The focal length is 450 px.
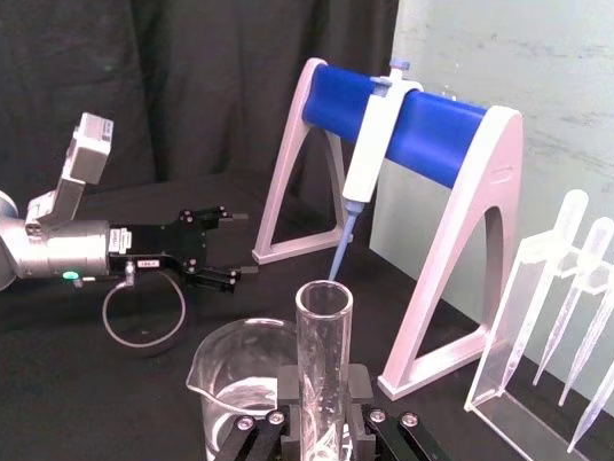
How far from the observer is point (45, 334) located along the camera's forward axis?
0.487 metres

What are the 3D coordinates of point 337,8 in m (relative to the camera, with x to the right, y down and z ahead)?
(0.056, -0.415, 0.852)

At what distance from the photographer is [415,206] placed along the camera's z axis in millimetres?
1015

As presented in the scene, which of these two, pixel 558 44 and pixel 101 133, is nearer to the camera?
pixel 101 133

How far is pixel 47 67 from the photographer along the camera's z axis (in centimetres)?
68.9

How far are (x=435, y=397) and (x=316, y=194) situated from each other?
655 millimetres

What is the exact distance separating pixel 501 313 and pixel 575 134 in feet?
1.487

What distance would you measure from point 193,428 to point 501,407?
0.292 meters

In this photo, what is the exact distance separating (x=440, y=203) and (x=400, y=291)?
0.392m

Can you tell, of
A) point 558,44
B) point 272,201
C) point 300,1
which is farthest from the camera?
point 300,1

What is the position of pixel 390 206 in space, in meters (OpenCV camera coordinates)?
(0.197, -0.055, 1.084)

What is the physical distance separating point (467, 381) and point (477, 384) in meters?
0.052

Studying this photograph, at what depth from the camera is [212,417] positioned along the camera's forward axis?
30.0 centimetres

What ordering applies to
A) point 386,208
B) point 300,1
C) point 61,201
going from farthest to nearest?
point 386,208 → point 300,1 → point 61,201

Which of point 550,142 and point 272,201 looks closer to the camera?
point 272,201

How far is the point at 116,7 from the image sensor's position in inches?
27.44

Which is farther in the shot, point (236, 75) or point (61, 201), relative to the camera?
point (236, 75)

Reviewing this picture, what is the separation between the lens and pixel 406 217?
104.9cm

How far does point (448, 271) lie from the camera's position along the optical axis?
39.7 centimetres

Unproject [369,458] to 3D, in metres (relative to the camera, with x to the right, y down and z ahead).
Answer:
(0.019, 0.069, 0.136)

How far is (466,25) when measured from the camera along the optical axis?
0.803 metres

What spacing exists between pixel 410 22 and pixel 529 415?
0.750 m

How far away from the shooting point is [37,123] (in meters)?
0.718
